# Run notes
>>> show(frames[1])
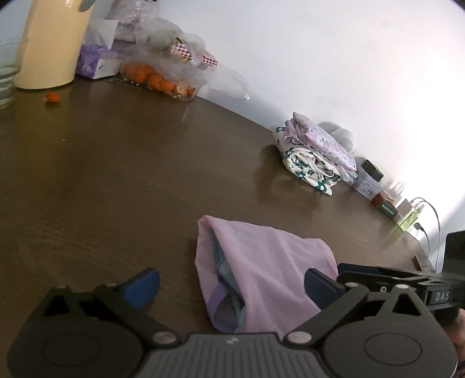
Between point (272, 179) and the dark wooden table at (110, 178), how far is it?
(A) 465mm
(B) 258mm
B
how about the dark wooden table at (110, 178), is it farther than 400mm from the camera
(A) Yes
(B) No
B
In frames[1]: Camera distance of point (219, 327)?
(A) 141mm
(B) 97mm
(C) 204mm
A
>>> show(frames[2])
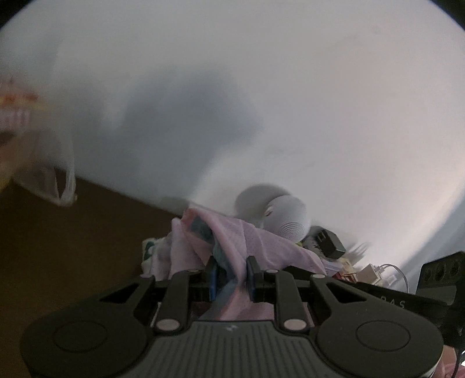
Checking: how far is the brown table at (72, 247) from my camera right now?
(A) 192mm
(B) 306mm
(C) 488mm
A
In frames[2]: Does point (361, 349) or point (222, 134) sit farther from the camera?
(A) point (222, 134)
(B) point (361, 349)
A
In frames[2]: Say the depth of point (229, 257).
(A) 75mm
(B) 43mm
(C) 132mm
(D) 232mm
C
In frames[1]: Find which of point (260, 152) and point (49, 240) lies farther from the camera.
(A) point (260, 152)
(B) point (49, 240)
A
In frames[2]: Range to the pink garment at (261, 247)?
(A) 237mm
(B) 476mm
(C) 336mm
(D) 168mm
D
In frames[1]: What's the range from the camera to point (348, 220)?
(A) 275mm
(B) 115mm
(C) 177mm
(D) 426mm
D
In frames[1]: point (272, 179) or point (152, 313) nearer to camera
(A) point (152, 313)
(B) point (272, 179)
A
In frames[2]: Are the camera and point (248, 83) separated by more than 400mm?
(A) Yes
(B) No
B
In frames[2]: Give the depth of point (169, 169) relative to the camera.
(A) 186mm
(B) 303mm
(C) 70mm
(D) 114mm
B
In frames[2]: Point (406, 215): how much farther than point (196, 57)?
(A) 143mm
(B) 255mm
B
